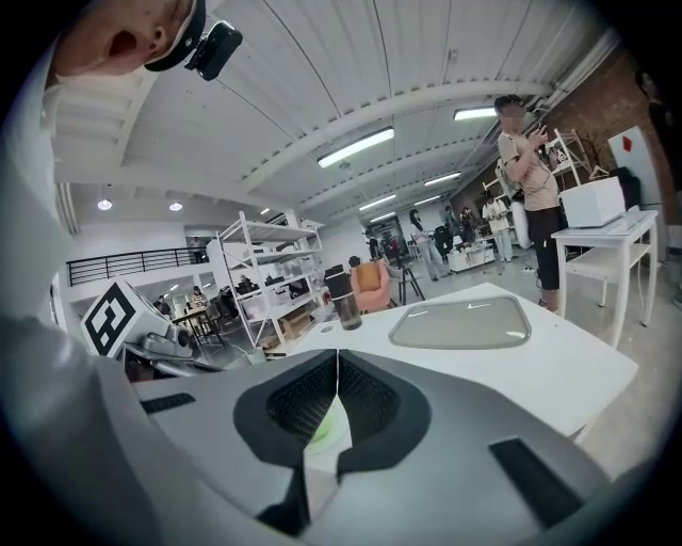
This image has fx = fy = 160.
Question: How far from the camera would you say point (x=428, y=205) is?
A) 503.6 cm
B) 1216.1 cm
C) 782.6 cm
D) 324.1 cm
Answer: A

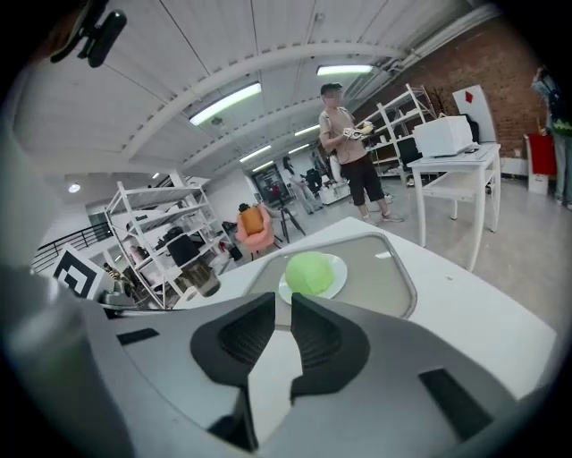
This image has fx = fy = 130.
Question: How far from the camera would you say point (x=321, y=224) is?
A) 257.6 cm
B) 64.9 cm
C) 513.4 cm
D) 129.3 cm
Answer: A

